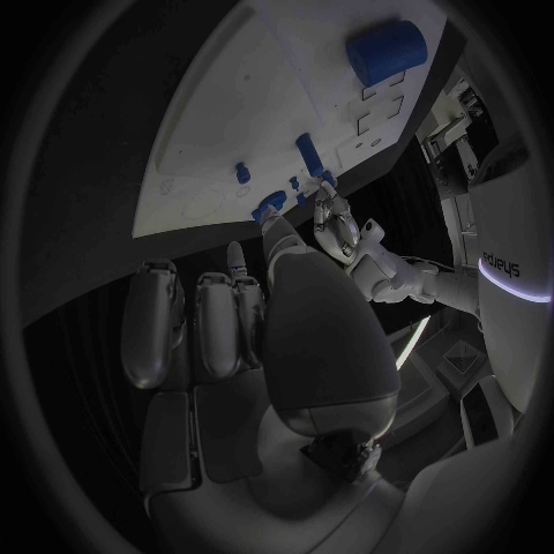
The point at (394,324) further away than the point at (339,156)? True or false?
true
For the log: distance between the point at (394,324) and the point at (204,206)?
61.3 inches
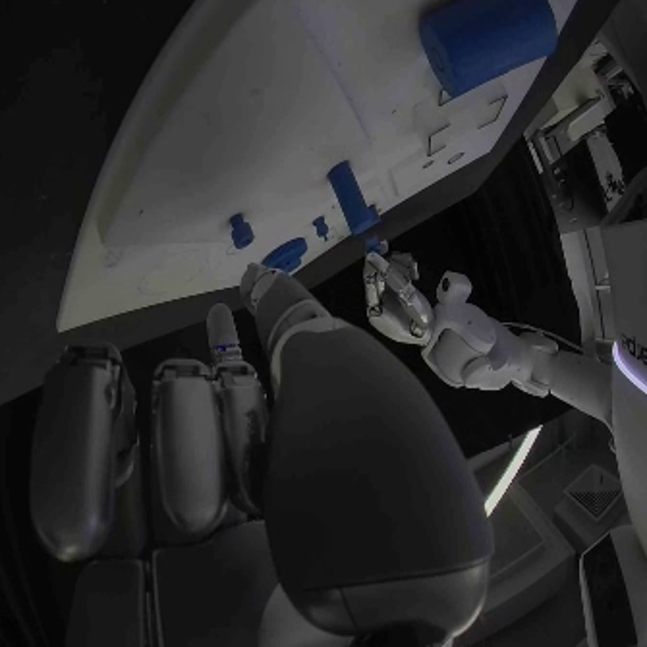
The point at (294,97) further away than the point at (170,103)? True or false?
true
For the log: distance between the point at (253,85) and the point at (294,97)?
0.8 inches
